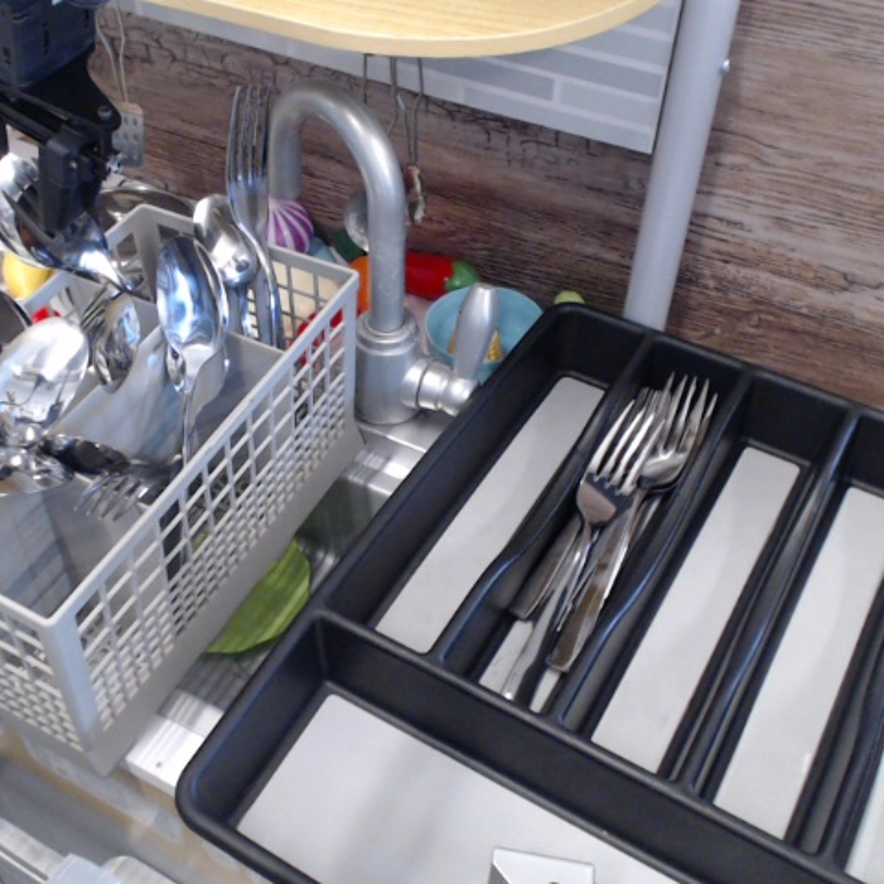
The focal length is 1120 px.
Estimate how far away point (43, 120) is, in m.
0.460
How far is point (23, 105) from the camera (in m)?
0.463
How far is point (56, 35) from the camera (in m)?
0.440
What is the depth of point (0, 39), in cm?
42.5
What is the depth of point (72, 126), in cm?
45.1
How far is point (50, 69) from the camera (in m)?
0.448
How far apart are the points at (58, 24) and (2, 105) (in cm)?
4.5
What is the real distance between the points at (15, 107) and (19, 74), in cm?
2.9
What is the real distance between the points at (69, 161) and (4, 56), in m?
0.045
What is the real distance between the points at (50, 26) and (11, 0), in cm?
2.9
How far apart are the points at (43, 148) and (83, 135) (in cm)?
1.7
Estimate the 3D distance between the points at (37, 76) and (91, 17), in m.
0.034
